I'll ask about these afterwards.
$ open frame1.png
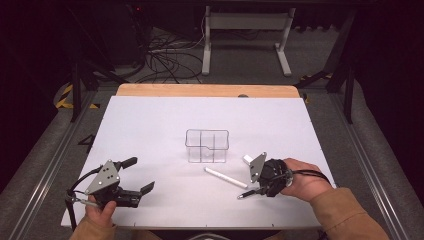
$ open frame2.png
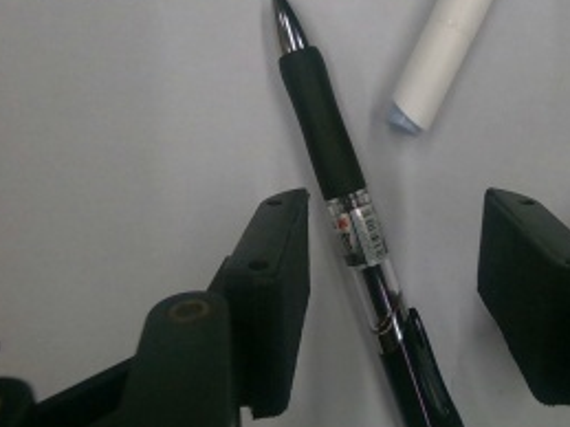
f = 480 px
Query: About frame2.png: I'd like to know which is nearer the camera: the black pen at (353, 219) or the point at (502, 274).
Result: The point at (502, 274).
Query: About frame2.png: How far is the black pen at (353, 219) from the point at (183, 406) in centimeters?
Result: 7.7cm.
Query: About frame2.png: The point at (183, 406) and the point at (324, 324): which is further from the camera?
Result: The point at (324, 324).
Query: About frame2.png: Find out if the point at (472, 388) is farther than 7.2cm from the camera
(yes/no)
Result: Yes.
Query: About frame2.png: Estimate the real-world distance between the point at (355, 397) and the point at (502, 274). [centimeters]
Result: 6.9cm.
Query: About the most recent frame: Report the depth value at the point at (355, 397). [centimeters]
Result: 13.7cm.
